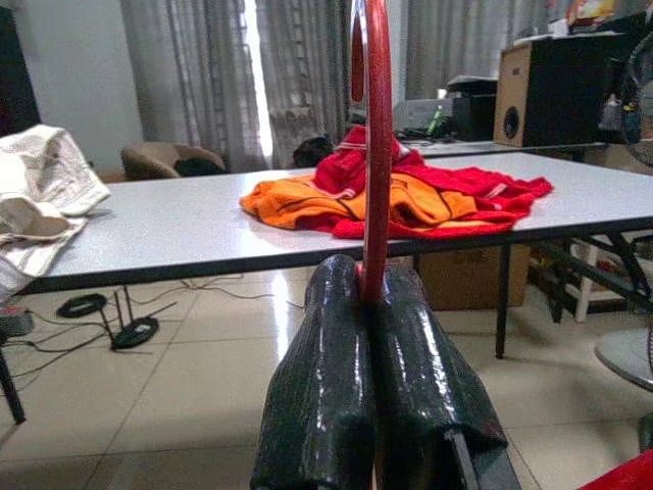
Now determine: point (286, 237) or point (371, 185), which is farther from the camera?
point (286, 237)

Give the depth of point (253, 210) relative to the camera. Use centimetres. Just the number.
67.5

Which is the more faraway one, point (401, 409) or point (441, 211)?
point (441, 211)

